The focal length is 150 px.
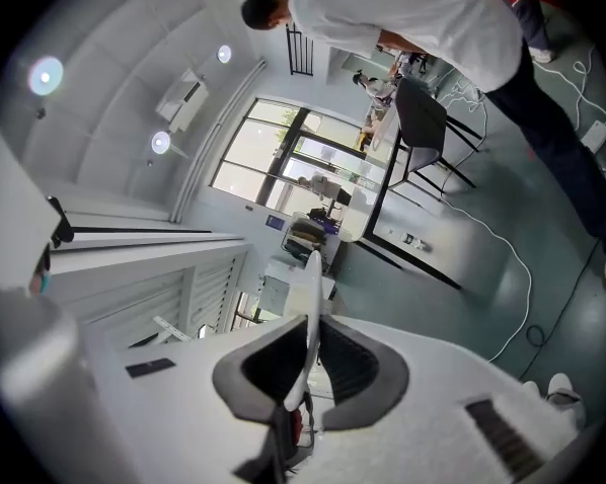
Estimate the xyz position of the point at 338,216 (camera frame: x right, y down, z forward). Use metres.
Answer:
(0.994, -0.721, 4.143)

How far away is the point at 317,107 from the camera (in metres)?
3.818

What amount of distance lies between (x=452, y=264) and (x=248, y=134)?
19.473 feet

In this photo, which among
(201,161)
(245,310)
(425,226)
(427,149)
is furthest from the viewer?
(245,310)

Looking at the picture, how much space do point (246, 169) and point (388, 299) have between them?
4.935 metres

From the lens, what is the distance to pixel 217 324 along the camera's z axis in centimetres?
432.3

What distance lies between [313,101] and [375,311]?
558.5 cm

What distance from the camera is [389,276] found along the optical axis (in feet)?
5.088

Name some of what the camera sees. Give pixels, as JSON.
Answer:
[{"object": "plate", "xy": [311, 319]}]

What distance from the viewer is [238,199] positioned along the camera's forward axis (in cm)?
419.5

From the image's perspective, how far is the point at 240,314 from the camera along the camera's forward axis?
15.546ft

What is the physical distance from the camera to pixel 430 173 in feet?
4.083

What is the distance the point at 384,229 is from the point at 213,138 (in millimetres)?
5210

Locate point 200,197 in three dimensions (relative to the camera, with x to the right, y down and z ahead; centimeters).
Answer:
(-322.3, -136.8, 424.7)

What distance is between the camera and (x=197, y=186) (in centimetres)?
420.1

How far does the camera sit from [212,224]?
4268 millimetres

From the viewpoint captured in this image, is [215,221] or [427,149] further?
[215,221]
